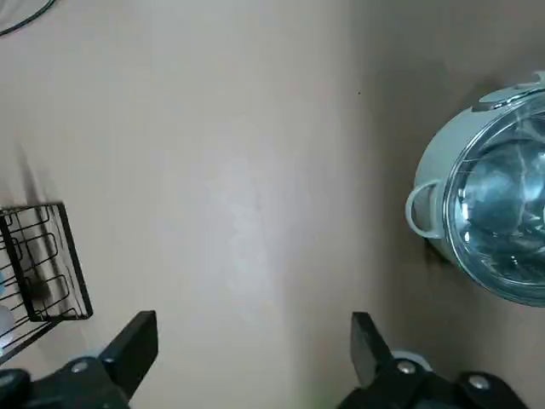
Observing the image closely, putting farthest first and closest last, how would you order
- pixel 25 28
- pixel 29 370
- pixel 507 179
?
pixel 29 370 > pixel 25 28 > pixel 507 179

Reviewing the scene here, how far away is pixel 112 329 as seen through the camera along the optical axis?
2.097ft

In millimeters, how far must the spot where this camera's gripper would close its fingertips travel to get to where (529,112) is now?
377

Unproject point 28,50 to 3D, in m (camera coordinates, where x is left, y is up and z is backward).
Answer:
(0.402, 0.260, -0.538)

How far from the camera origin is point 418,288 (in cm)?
53.4

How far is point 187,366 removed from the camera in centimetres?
63.3

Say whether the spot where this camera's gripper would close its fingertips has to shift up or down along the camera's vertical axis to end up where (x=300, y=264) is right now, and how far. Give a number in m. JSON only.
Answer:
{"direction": "down", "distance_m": 0.042}

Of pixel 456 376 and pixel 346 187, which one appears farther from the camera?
pixel 456 376

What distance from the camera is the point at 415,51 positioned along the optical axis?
46.0 centimetres

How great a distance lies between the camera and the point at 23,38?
0.534m

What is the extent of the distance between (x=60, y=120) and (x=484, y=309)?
771 millimetres

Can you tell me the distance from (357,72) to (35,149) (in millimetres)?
558

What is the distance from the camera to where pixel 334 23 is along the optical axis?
1.530 ft

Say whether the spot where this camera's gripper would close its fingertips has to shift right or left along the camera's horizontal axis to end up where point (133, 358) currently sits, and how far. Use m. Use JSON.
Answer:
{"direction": "left", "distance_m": 0.042}

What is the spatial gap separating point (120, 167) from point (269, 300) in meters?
0.343

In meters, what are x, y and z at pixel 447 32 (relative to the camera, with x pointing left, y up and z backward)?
(-0.238, 0.242, -0.449)

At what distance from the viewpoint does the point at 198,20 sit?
0.491m

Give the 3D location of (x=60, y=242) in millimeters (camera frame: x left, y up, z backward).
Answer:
(399, -62, -611)

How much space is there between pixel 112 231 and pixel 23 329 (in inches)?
12.07

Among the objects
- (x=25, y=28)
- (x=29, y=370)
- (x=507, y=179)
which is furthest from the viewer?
(x=29, y=370)

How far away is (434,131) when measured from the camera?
1.572 feet

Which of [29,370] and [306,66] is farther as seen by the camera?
[29,370]

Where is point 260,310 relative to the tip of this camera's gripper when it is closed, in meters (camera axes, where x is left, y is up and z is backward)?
(0.016, -0.128, -0.427)

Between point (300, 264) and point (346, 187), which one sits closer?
point (346, 187)

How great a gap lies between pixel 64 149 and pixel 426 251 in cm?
63.0

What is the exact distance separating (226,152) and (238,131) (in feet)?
0.124

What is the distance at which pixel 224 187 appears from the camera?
543mm
